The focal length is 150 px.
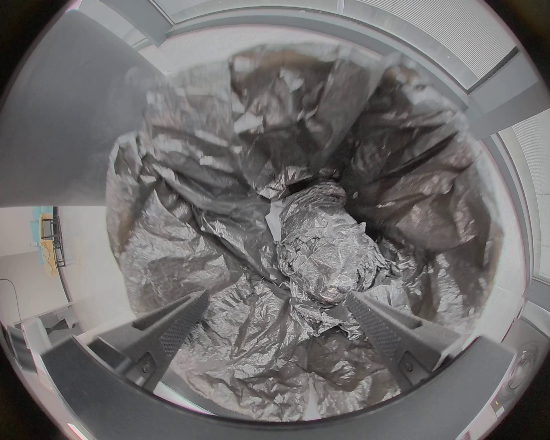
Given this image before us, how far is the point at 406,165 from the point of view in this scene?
0.095 m
